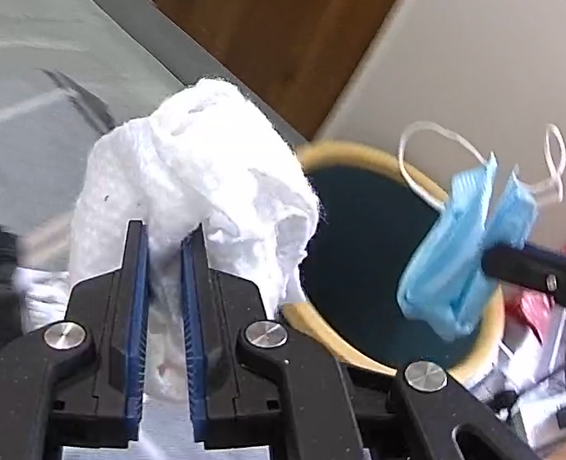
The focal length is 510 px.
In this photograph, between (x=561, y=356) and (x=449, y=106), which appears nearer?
(x=449, y=106)

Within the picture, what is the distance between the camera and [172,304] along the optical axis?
0.416 feet

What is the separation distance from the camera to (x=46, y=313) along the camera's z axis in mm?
289

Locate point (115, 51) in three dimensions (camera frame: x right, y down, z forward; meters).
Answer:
(-0.304, -0.326, 0.851)

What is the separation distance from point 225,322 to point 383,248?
1.602ft

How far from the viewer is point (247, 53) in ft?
2.472

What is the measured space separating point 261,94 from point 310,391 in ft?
2.427

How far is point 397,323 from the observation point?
56.7 centimetres

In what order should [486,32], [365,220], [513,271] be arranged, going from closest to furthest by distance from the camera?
[513,271] → [486,32] → [365,220]

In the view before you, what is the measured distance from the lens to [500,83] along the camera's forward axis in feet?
1.510

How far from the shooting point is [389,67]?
523 millimetres

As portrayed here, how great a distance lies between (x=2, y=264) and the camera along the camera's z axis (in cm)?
23.7

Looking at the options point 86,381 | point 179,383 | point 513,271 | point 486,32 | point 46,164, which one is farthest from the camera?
point 486,32

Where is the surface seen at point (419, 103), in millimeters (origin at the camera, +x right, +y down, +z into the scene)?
(151, -128, 520)

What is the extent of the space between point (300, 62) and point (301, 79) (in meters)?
0.026

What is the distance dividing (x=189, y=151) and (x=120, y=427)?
0.071 meters

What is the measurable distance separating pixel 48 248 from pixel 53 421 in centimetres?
28.4

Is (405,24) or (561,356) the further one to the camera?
(561,356)

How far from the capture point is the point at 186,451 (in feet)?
0.936

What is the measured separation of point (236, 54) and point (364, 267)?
0.407 metres

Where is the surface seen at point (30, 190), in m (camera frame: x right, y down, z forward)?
(-0.184, -0.024, 0.339)

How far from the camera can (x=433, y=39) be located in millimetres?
481
